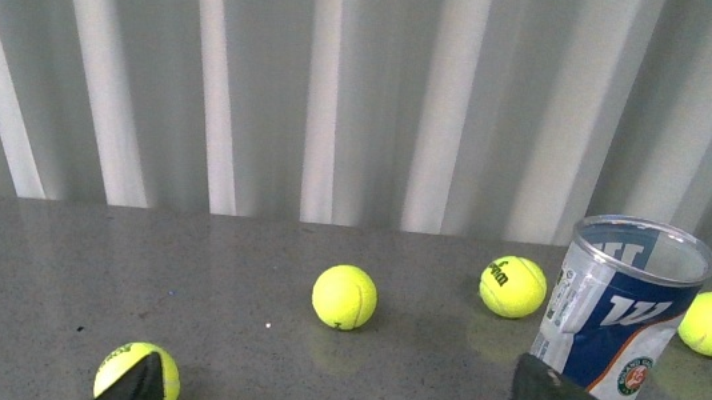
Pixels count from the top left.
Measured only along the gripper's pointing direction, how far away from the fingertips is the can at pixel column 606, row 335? 0.176 m
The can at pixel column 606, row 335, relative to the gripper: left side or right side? right
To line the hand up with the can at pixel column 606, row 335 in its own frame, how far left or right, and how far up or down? right by 0.185 m / down by 0.127 m
